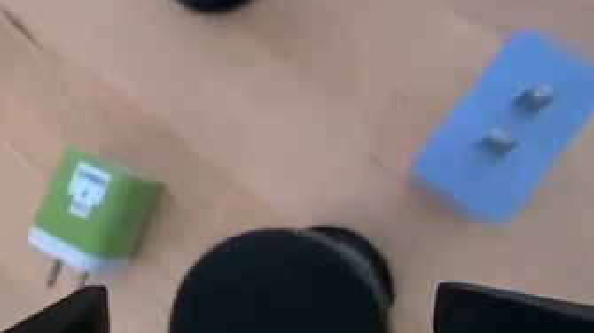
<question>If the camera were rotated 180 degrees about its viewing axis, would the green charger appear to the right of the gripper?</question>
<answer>yes</answer>
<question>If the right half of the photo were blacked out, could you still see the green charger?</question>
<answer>yes</answer>
